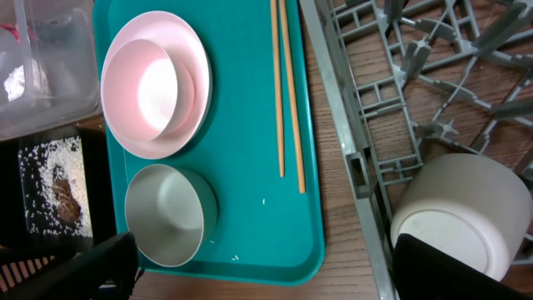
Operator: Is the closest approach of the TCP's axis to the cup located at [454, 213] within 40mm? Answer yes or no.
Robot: No.
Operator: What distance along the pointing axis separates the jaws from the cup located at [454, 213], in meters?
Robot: 0.047m.
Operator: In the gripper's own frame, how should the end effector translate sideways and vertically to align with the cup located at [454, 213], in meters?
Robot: Right 0.103m, then down 0.021m.
